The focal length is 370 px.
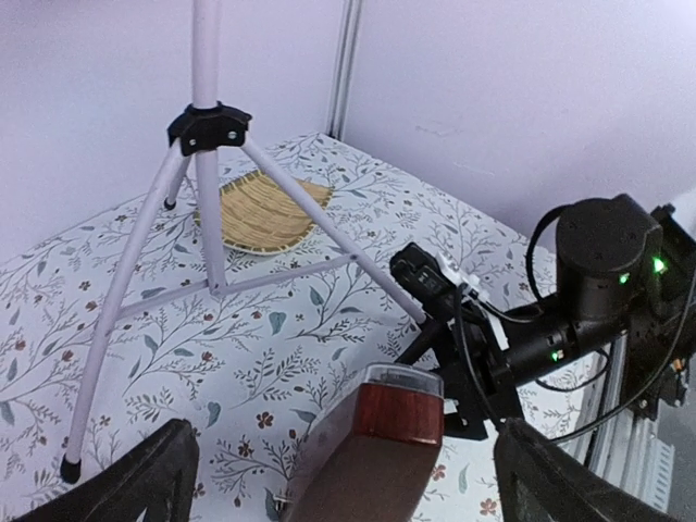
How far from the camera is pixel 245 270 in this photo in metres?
0.46

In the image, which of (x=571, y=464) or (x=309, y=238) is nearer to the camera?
(x=571, y=464)

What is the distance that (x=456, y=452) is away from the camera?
12.46 inches

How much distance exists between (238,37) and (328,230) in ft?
1.45

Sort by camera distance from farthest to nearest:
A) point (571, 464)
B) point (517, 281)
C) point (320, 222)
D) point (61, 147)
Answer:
point (517, 281) > point (61, 147) > point (320, 222) > point (571, 464)

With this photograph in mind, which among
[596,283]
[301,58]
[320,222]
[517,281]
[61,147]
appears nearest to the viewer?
[596,283]

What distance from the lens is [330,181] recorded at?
66.4 cm

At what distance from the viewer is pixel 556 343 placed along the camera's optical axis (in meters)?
0.23

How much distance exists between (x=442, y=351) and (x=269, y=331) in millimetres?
198

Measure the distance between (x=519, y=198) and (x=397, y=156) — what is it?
0.29 metres

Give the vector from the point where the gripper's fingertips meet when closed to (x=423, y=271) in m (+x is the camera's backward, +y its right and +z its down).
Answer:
(-0.134, 0.048, -0.043)

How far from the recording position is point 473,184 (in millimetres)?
724

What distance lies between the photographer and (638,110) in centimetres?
45.0

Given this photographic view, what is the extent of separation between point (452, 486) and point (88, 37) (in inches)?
26.11

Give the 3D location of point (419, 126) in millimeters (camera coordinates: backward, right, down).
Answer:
(-741, 157, -275)

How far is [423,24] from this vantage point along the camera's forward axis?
24.39 inches

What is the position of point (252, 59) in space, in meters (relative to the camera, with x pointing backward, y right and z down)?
(-0.585, -0.165, -0.353)

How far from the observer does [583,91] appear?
0.50m

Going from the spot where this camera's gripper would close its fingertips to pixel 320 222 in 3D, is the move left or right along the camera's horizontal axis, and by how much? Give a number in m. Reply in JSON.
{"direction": "left", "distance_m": 0.021}

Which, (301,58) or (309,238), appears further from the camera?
(301,58)

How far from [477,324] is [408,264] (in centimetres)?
6.1

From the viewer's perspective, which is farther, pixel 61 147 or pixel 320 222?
pixel 61 147

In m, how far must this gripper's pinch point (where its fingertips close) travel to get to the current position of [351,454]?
0.06

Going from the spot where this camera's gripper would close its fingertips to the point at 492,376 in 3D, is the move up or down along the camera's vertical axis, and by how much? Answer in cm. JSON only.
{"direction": "down", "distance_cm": 2.3}

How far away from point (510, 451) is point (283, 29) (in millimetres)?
716

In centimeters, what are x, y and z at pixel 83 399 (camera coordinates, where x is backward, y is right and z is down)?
(-22.4, -20.4, 11.1)

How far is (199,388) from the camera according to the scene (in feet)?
1.08
